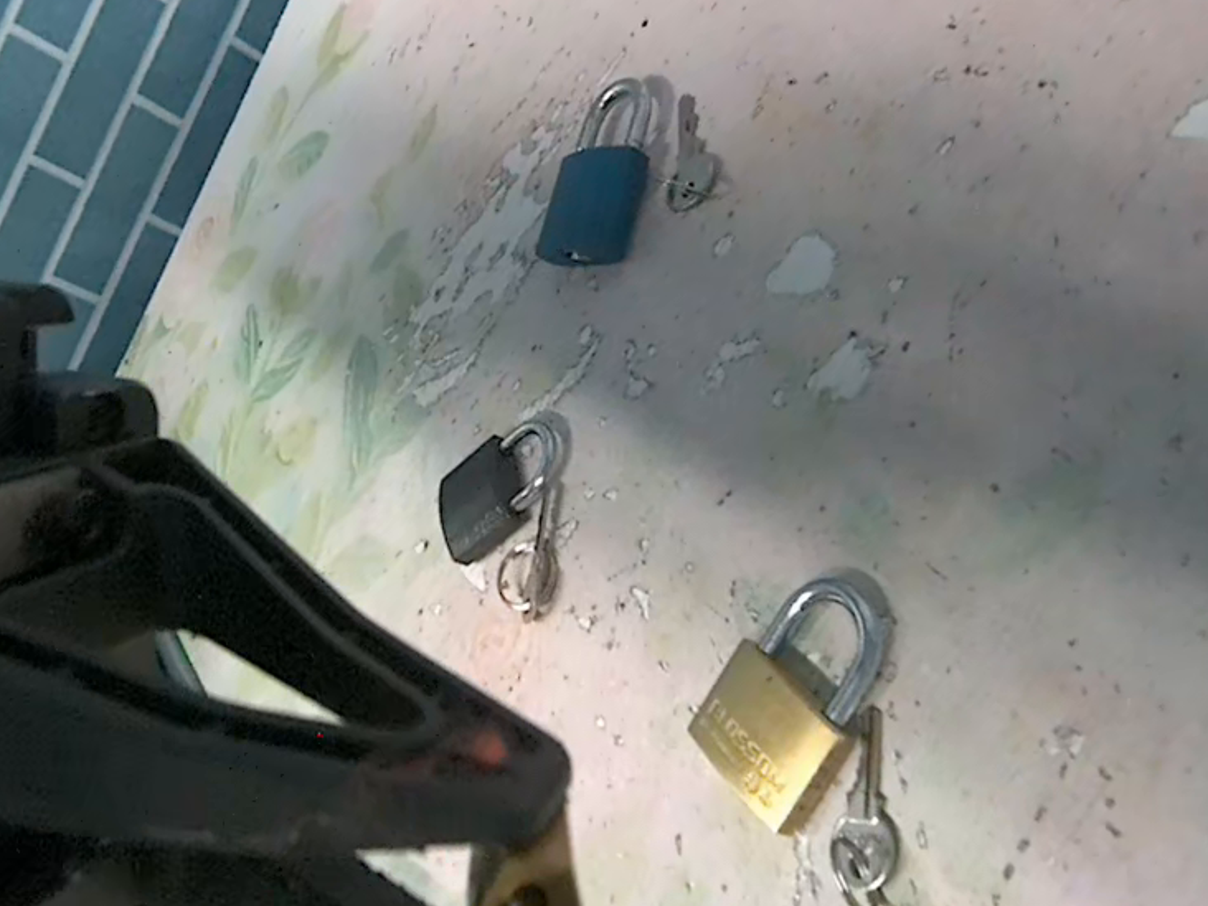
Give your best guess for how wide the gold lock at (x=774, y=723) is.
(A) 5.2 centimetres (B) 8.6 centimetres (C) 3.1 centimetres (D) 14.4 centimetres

C

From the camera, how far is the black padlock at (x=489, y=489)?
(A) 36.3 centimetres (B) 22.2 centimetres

A

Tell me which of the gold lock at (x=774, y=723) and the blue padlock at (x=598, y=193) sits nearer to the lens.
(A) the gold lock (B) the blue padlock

A

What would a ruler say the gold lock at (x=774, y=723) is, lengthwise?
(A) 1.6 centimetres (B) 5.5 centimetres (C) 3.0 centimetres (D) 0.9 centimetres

B

